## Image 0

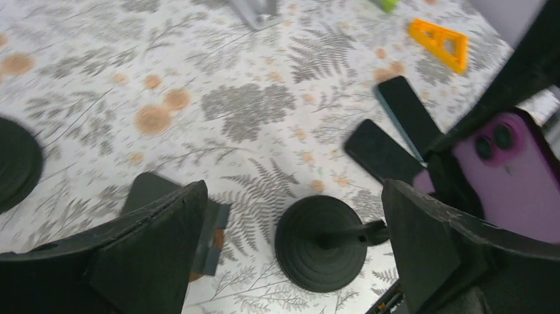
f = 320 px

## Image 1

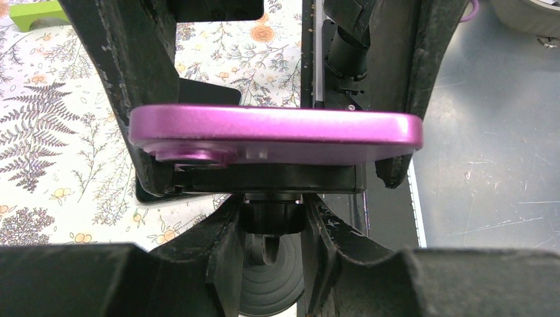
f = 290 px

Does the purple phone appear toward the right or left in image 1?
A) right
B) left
B
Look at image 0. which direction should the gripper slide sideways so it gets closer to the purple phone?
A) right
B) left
A
